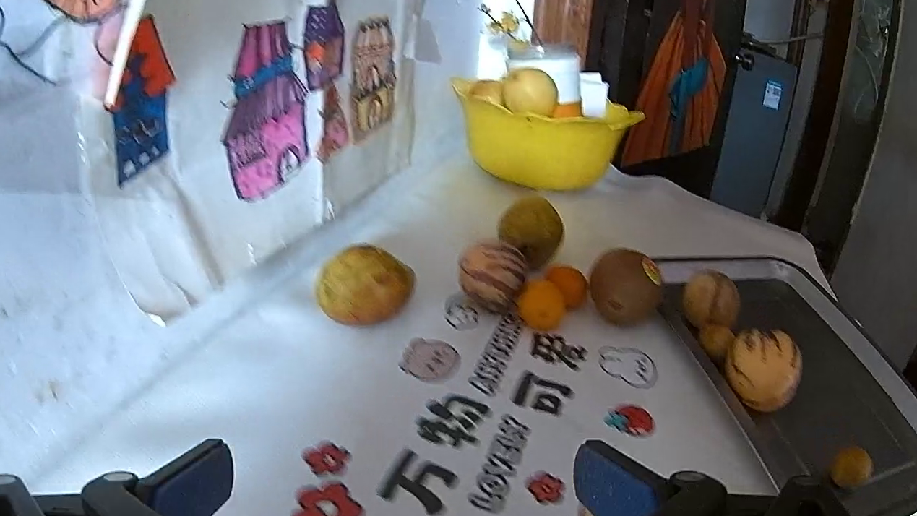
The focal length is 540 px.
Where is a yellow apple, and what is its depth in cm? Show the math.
Location: (364, 285)
Edge pixels: (325, 263), (399, 312)
Apparent size = √((399 − 325)² + (312 − 263)²) = 89 px
Actual size ≈ 5.5 cm
Distance from the camera = focal length × actual size ÷ apparent size = 540 × 5.5 ÷ 89 = 33.4 cm
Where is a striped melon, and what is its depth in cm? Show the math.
Location: (493, 277)
Edge pixels: (460, 258), (521, 289)
Apparent size = √((521 − 460)² + (289 − 258)²) = 68 px
Actual size ≈ 4.5 cm
Distance from the camera = focal length × actual size ÷ apparent size = 540 × 4.5 ÷ 68 = 35.7 cm
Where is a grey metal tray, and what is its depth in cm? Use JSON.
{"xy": [832, 421], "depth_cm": 27.8}
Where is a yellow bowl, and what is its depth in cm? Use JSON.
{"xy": [543, 147], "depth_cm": 51.2}
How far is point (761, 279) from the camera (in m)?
0.428
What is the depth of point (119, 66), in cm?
19.4
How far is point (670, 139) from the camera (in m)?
1.079
